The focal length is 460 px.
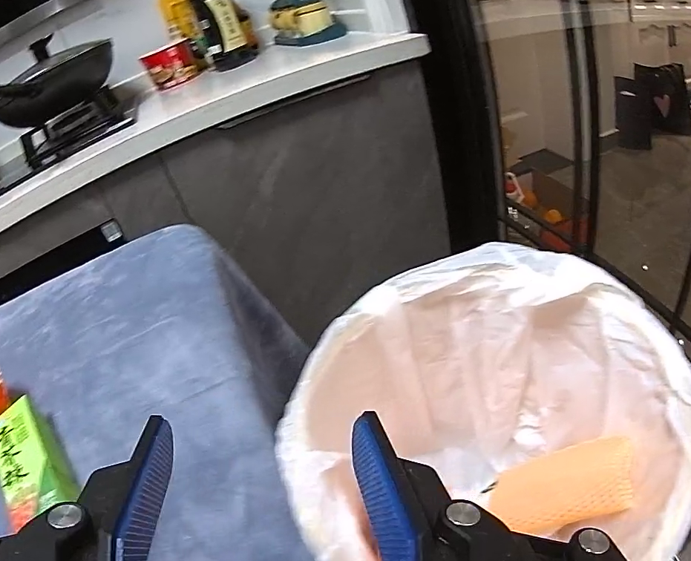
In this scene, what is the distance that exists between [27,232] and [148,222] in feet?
0.739

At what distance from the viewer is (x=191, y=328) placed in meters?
0.343

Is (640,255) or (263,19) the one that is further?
(263,19)

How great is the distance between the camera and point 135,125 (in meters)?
0.738

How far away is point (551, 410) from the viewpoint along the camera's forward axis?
1.175ft

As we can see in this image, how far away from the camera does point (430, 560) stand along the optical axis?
0.068 meters

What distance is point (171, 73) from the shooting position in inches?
37.99

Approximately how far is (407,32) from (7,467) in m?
0.927

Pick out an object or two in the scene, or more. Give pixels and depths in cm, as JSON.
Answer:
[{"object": "white-lined bin", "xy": [497, 290], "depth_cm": 32.5}]

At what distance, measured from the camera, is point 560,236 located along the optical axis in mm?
761

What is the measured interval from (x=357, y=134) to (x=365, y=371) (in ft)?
2.007

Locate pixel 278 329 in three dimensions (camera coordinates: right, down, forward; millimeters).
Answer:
(-84, 62, 573)

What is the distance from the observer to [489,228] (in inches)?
36.93

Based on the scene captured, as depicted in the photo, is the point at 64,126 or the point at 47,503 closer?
the point at 47,503

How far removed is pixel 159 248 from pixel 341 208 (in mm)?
483

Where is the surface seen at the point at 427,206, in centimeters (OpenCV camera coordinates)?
(17.9, -15.9, 97.9)

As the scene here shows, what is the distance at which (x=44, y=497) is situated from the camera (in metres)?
0.197

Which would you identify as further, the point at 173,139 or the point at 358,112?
the point at 358,112
